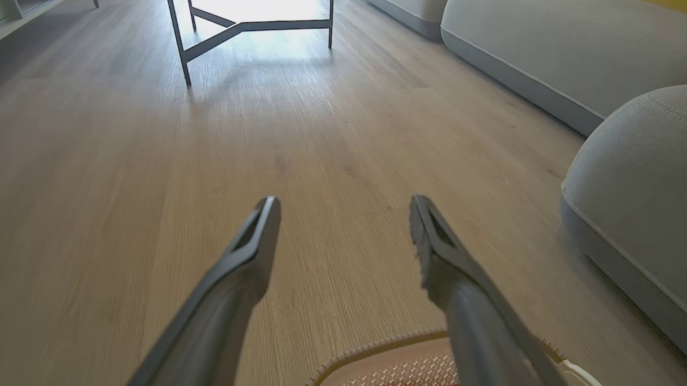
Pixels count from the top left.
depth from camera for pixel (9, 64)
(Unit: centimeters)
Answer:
120.6
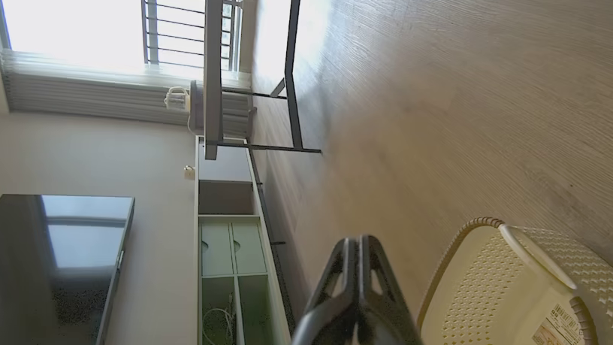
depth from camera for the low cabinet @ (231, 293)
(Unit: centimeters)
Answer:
171.5
